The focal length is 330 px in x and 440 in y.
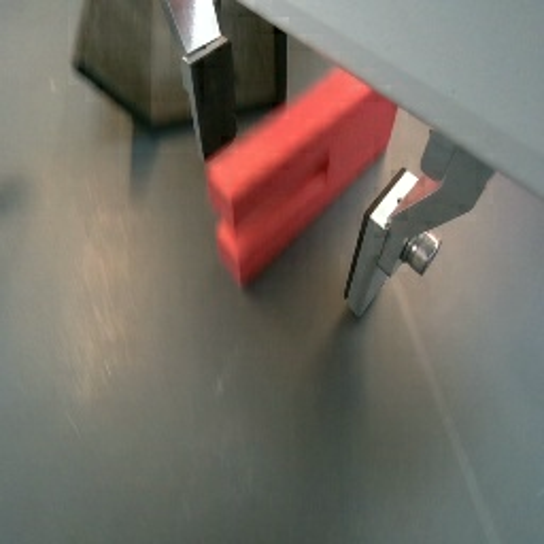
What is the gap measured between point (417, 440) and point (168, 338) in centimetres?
9.5

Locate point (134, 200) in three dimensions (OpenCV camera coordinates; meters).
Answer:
(-0.065, -0.027, 0.165)

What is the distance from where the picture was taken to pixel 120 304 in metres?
0.139

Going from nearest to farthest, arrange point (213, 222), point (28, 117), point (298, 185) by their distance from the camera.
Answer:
point (298, 185), point (213, 222), point (28, 117)

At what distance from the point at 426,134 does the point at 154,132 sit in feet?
0.496

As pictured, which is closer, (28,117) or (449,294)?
(449,294)

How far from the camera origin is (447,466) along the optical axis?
0.353 feet

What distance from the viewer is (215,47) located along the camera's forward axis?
15.3cm

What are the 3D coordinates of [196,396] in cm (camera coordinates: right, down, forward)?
(-2.5, 3.4, 12.1)

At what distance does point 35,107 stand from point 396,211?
0.218 m

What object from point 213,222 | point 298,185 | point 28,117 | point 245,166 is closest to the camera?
point 245,166

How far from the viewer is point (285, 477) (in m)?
0.108

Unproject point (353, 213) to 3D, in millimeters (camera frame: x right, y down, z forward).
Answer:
(42, -21, 156)

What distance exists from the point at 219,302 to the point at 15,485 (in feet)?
0.271

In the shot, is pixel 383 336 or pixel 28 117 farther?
pixel 28 117

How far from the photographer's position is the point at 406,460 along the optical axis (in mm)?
109

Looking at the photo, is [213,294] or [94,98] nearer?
[213,294]

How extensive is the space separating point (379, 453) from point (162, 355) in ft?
0.271

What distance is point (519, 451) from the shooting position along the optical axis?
0.357 feet

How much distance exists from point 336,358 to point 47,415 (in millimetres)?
107

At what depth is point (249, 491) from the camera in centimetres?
10.6

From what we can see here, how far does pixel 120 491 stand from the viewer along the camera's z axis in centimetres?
10.7

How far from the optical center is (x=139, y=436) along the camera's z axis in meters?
0.115
